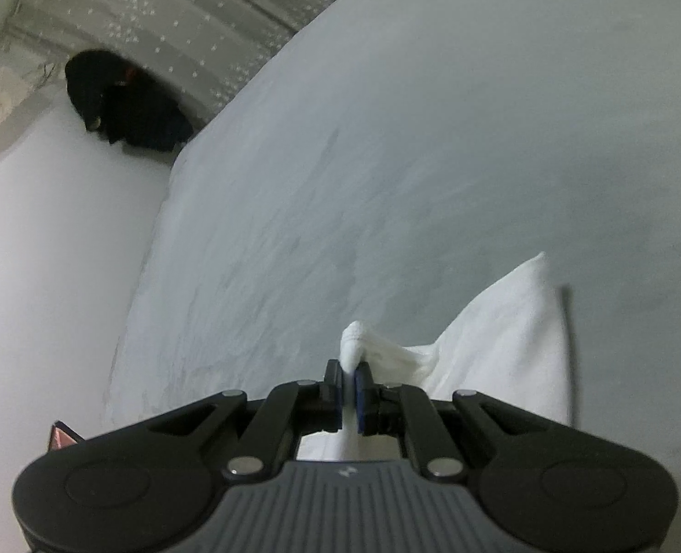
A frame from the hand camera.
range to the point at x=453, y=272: 200 mm
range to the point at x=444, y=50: 312 mm
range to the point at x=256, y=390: 294 mm
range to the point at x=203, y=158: 1042 mm
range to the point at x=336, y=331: 252 mm
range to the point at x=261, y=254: 395 mm
